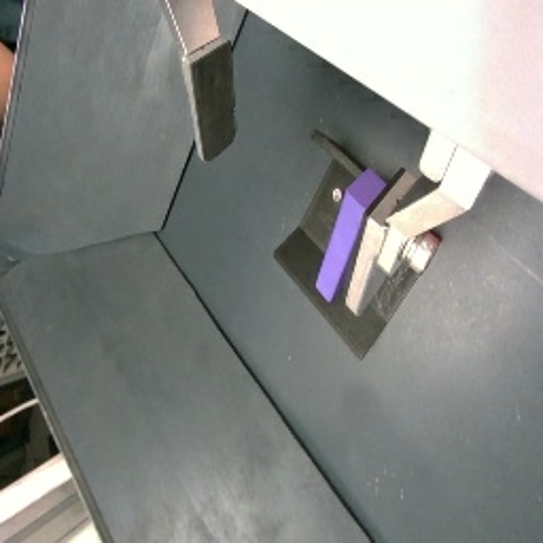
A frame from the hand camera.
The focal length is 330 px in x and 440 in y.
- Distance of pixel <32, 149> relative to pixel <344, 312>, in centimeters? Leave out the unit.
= 41.6
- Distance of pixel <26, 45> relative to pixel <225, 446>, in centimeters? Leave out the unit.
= 41.4
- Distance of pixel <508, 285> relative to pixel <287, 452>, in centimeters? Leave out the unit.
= 25.1
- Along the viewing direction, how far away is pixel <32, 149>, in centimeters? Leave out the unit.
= 42.1
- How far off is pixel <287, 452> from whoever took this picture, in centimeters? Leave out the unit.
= 37.5
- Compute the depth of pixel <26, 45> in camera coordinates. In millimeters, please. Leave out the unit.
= 376
